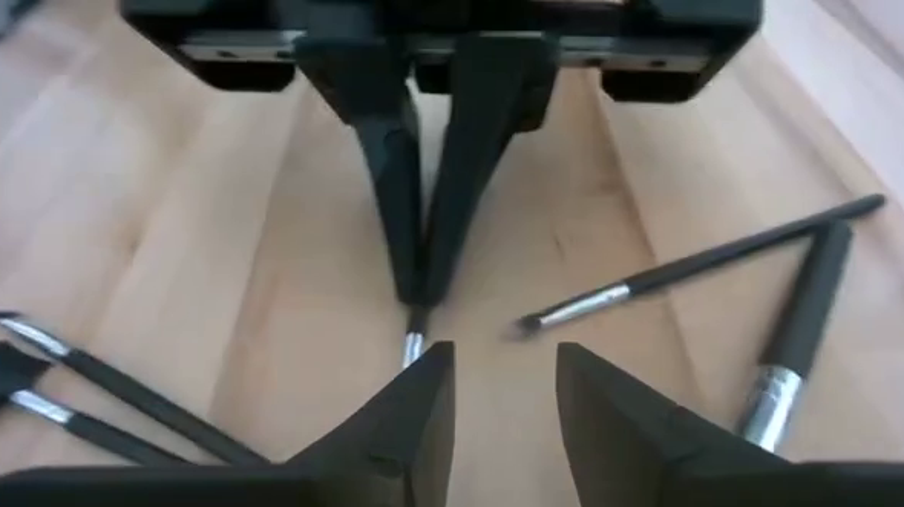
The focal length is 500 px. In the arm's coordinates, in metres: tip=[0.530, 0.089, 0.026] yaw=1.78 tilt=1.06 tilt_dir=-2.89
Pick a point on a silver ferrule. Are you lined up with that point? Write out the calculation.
Silver ferrule: at (779, 385)
Spot straight below the gripper: (511, 423)
Offset right in the image ≈ 0.071 m
Offset up in the image ≈ 0.006 m
Image right, in the arm's axes = (cos(yaw), sin(yaw)) = (cos(1.78), sin(1.78)) = (-0.208, 0.978)
Image up, in the arm's axes = (-sin(yaw), cos(yaw)) = (-0.978, -0.208)
Move = offset right · image right + offset up · image up = 0.071 · (-0.208, 0.978) + 0.006 · (-0.978, -0.208) = (-0.021, 0.068) m
Target = tip + move = (0.530, 0.089) + (-0.021, 0.068) = (0.509, 0.157) m
Length of the move = √((-0.021)² + 0.068²) = 0.071 m
Lined up (within 0.02 m)? 0.071 ≥ 0.02, so no
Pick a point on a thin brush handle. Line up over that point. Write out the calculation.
Thin brush handle: at (115, 382)
Spot straight below the gripper: (511, 423)
Offset right in the image ≈ -0.115 m
Offset up in the image ≈ 0.013 m
Image right, in the arm's axes = (cos(yaw), sin(yaw)) = (cos(1.78), sin(1.78)) = (-0.208, 0.978)
Image up, in the arm's axes = (-sin(yaw), cos(yaw)) = (-0.978, -0.208)
Move = offset right · image right + offset up · image up = -0.115 · (-0.208, 0.978) + 0.013 · (-0.978, -0.208) = (0.011, -0.115) m
Target = tip + move = (0.530, 0.089) + (0.011, -0.115) = (0.541, -0.026) m
Length of the move = √(0.011² + (-0.115)²) = 0.116 m
Lined up before moving (within 0.02 m)? 0.116 ≥ 0.02, so no
